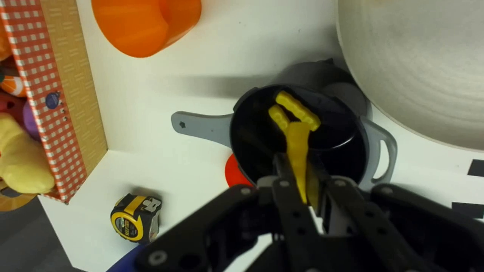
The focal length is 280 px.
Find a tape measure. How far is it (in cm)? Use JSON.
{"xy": [135, 218], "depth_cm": 41.0}
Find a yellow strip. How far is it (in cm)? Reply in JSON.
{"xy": [297, 141], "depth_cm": 17.7}
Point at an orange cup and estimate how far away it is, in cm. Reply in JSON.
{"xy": [148, 26], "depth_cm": 28.2}
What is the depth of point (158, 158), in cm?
40.3
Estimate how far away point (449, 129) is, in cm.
23.5
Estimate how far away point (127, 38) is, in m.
0.259
